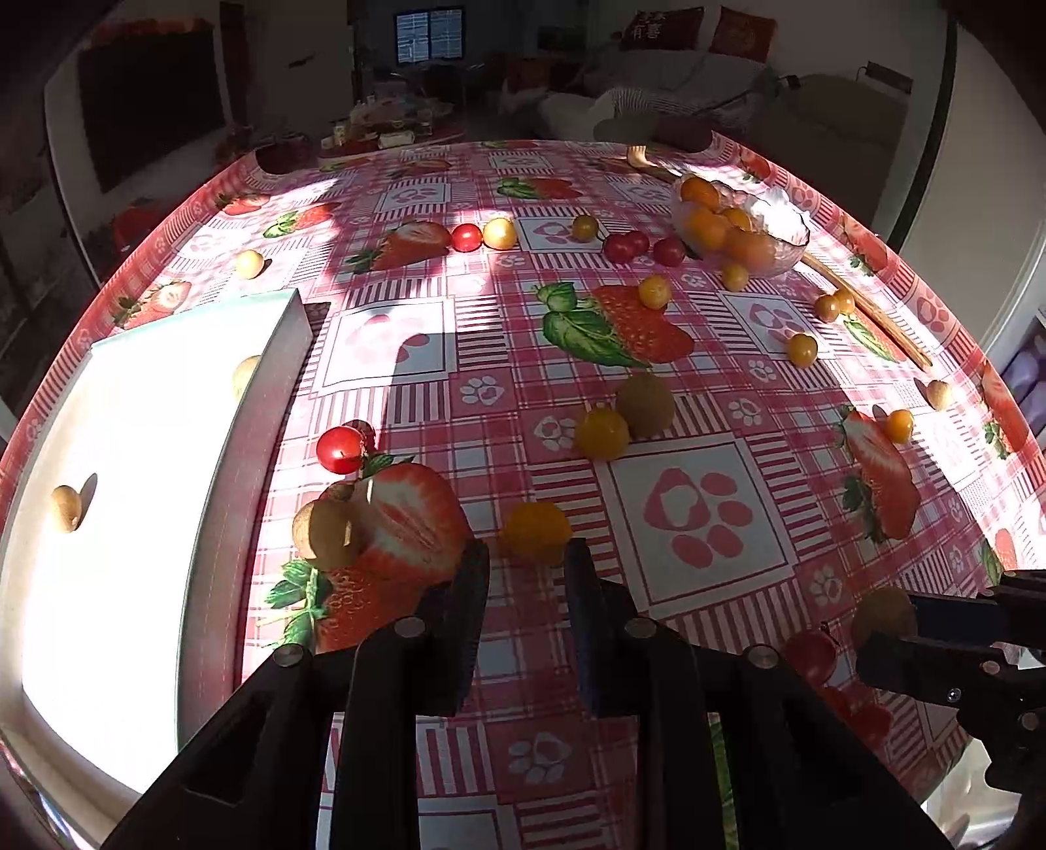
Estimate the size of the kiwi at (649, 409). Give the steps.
True size ≈ 2.6 cm
Endpoints: (629, 377), (662, 431)
Apparent size = √((662 - 629)² + (431 - 377)²) = 63 px
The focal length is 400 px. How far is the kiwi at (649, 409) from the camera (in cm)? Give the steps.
Depth = focal length · true size / apparent size = 400 · 2.6 / 63 = 16.5 cm
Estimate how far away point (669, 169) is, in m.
0.457
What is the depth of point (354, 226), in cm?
30.0
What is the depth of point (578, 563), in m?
0.106
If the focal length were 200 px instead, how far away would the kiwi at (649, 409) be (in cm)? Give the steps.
Depth = focal length · true size / apparent size = 200 · 2.6 / 63 = 8.3 cm
